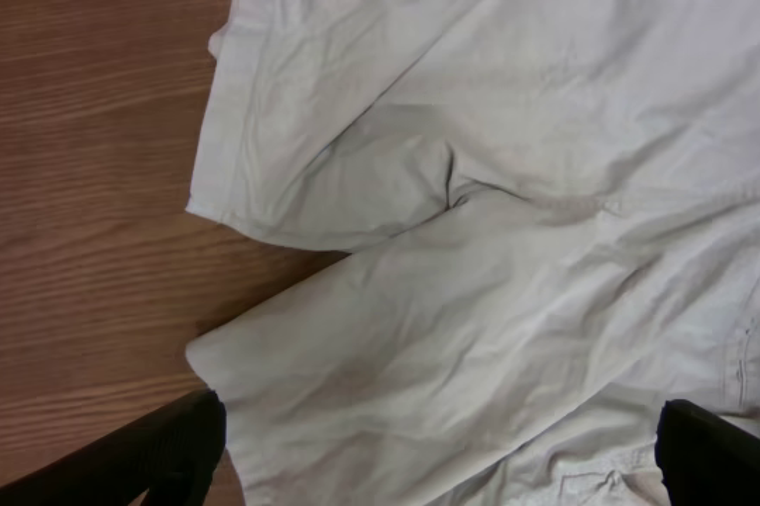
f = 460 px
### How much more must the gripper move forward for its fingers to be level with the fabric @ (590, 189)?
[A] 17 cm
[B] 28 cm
B

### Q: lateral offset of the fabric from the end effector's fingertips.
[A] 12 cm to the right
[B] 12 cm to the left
A

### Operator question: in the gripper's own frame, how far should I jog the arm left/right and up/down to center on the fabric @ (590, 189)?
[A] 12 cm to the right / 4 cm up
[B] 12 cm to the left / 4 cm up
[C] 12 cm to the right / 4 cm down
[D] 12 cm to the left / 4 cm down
C

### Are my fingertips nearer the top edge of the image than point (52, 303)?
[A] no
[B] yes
A

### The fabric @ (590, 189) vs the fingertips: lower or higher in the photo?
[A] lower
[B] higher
B

